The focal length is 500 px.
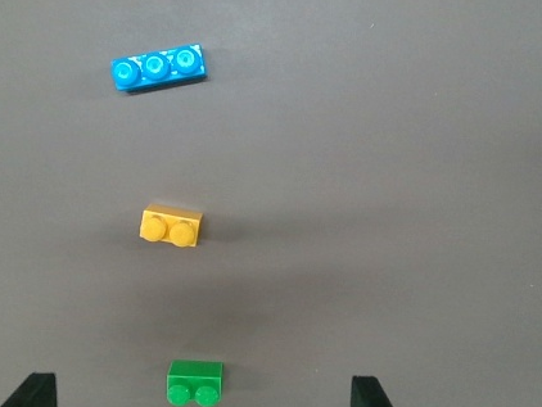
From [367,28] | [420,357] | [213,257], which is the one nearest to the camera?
[367,28]

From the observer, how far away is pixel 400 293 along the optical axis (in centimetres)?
61.3

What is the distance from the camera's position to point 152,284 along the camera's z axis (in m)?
0.59

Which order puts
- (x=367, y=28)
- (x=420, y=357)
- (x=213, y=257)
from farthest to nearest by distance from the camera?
(x=420, y=357)
(x=213, y=257)
(x=367, y=28)

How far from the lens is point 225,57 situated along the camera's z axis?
0.55 m

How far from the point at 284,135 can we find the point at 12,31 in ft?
1.05

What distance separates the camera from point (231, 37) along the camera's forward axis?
1.776 feet

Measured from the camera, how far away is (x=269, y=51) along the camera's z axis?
54.7 centimetres

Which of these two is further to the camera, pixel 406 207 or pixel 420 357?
pixel 420 357

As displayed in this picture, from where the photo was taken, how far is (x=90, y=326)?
1.956 feet

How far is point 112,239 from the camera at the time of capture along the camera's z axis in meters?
0.58

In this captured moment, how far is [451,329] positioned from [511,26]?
14.12 inches

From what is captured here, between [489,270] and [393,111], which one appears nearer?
[393,111]

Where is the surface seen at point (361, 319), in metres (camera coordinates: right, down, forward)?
(0.110, 0.141, 0.617)

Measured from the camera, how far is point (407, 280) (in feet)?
2.00

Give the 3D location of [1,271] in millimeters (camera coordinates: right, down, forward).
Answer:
(-323, 82, 575)

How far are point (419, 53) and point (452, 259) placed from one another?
245 millimetres

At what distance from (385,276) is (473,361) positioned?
16.1 cm

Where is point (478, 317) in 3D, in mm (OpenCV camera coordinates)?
(253, 140, 626)

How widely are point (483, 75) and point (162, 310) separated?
46.0cm

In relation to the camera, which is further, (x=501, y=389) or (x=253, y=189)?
(x=501, y=389)

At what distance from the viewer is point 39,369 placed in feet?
1.98

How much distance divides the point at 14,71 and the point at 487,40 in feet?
1.72
